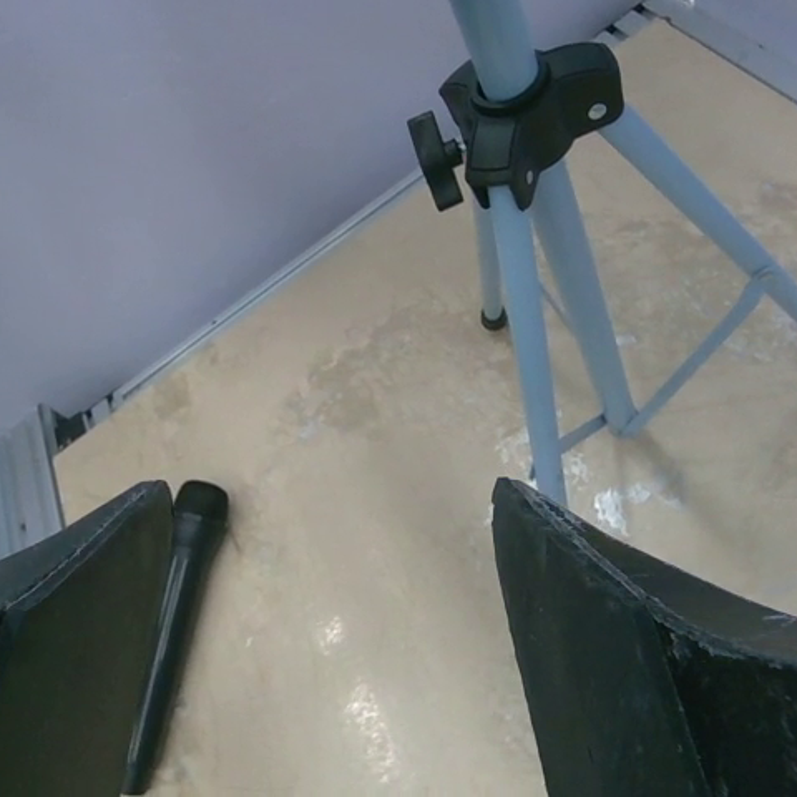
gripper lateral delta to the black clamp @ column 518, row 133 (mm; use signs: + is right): +62
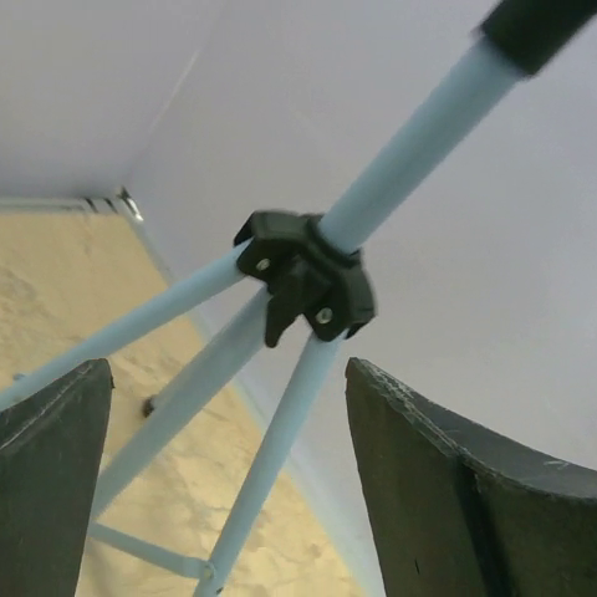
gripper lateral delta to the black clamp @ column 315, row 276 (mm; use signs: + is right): +33
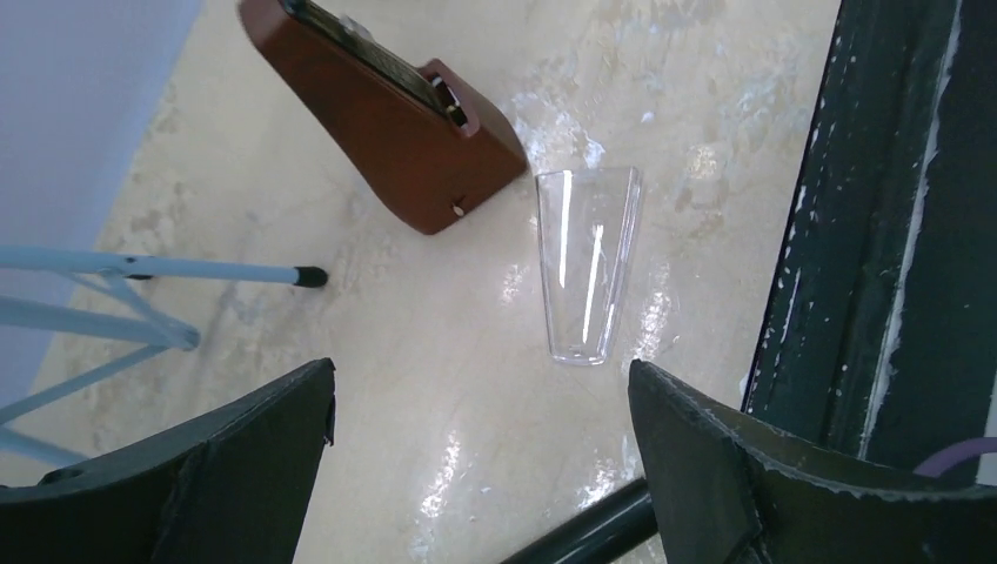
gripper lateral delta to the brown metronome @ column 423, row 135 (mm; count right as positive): -46
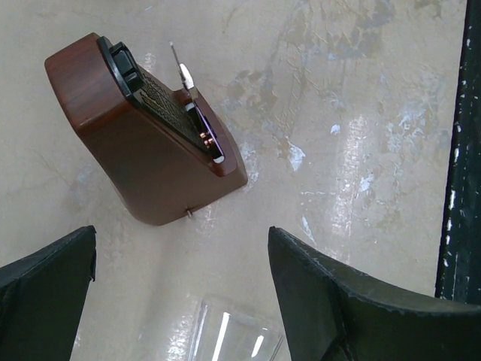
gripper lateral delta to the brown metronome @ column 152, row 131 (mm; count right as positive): -13
